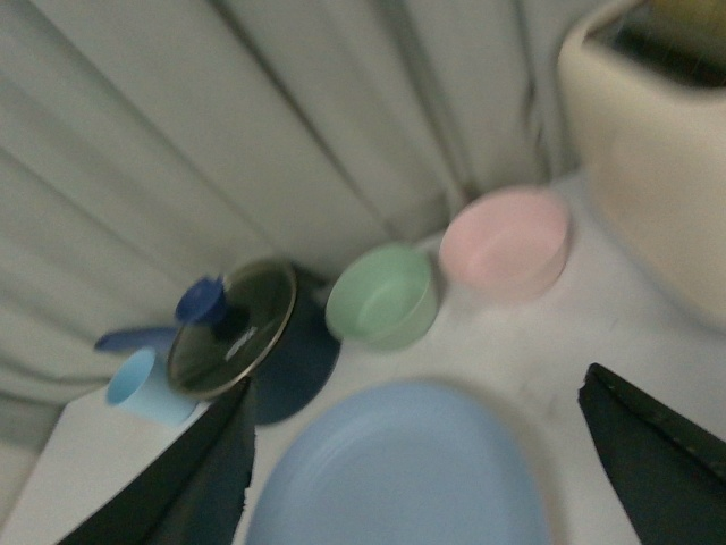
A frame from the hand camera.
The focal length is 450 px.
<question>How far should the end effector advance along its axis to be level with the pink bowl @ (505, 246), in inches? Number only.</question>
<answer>12.0</answer>
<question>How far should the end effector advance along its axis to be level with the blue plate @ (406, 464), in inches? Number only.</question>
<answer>5.9</answer>
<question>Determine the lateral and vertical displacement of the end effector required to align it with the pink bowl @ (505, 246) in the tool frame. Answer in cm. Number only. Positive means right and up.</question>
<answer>+12.3, -11.6</answer>
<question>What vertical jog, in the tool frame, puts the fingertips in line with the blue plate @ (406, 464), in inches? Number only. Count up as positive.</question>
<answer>-8.9</answer>
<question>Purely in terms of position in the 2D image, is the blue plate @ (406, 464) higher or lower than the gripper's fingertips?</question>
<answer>lower</answer>
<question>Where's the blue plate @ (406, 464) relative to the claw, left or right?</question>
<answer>right</answer>
